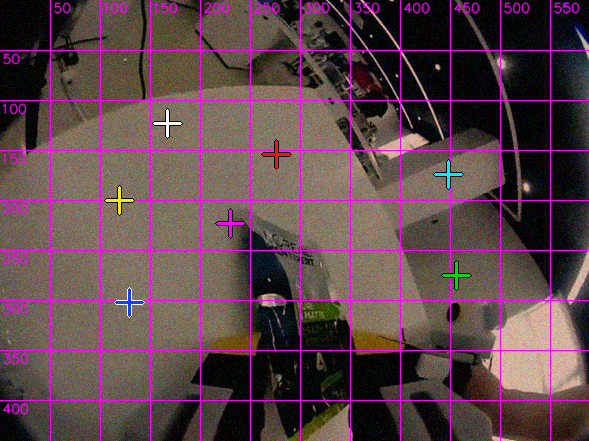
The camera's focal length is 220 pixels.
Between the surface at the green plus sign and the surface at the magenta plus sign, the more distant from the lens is the surface at the green plus sign.
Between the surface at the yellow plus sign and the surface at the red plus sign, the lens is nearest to the surface at the yellow plus sign.
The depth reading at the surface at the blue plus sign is sixty-eight millimetres.
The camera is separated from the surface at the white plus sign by one hundred twenty-three millimetres.
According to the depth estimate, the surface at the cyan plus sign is two thousand one hundred ninety-eight millimetres from the camera.
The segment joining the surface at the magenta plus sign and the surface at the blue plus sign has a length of eighty-five millimetres.
